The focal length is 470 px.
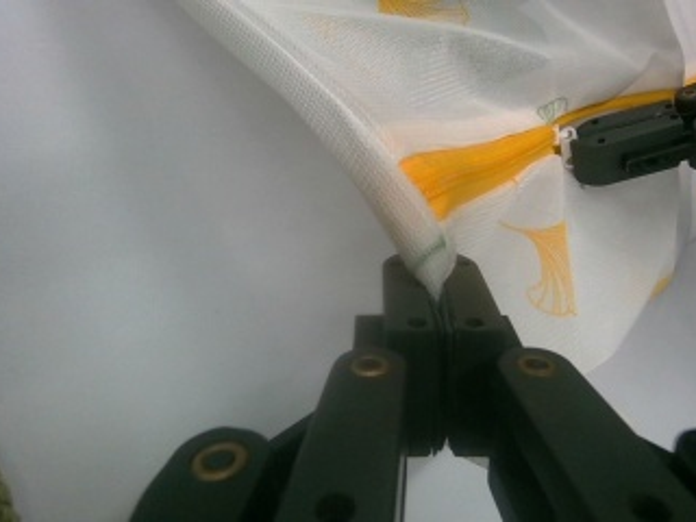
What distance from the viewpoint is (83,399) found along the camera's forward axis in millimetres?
141

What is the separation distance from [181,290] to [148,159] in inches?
1.72

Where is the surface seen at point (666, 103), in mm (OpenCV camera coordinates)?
(134, -66, 188)

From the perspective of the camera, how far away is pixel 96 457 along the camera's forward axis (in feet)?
0.459

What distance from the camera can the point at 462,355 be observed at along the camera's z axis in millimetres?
79

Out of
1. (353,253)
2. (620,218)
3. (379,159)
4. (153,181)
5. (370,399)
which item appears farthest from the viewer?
(620,218)

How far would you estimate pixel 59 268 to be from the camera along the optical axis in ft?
0.471

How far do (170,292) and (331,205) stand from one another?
65mm

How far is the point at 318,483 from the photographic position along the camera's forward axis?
52 mm

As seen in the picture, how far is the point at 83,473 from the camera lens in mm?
138

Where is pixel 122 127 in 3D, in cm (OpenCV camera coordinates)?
(-7.1, -4.3, 15.5)

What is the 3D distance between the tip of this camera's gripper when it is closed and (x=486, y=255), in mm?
93

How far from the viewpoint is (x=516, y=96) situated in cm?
20.2

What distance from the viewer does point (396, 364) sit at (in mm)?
73

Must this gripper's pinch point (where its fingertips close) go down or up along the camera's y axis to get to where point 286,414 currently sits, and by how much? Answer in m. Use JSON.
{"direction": "down", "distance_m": 0.045}

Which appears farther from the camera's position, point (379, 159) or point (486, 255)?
point (486, 255)

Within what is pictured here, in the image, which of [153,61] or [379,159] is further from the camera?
[153,61]

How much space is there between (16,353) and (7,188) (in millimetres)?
47

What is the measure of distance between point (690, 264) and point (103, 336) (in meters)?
0.315

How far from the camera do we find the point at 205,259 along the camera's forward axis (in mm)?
160

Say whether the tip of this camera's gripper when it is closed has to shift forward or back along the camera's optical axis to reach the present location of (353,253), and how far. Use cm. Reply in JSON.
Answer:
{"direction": "forward", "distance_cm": 7.0}

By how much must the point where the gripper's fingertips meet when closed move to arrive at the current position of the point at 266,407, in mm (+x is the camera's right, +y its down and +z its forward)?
(-45, 42, 48)

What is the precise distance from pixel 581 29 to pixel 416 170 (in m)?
0.134

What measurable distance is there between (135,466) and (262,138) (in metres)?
0.114

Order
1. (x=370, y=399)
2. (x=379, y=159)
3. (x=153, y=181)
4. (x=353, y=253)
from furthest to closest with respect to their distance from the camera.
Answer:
(x=353, y=253) → (x=153, y=181) → (x=379, y=159) → (x=370, y=399)

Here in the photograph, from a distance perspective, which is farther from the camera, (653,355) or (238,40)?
(653,355)

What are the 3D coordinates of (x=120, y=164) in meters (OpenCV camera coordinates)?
(-0.071, -0.030, 0.153)
